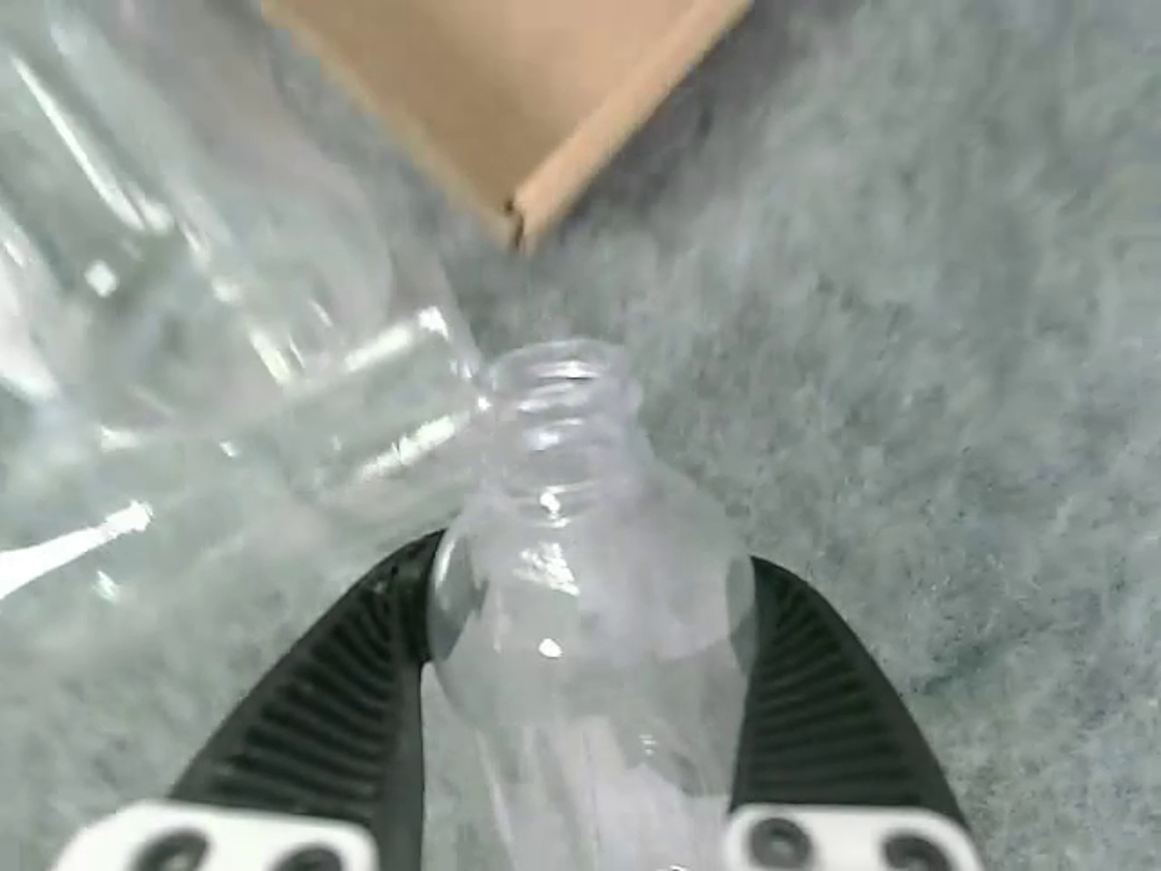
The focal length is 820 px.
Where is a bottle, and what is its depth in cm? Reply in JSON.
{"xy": [590, 608], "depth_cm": 11.5}
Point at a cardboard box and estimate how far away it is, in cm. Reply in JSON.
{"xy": [514, 98], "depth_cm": 15.7}
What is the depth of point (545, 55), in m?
0.157
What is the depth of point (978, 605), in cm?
18.4
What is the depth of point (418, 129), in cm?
15.6
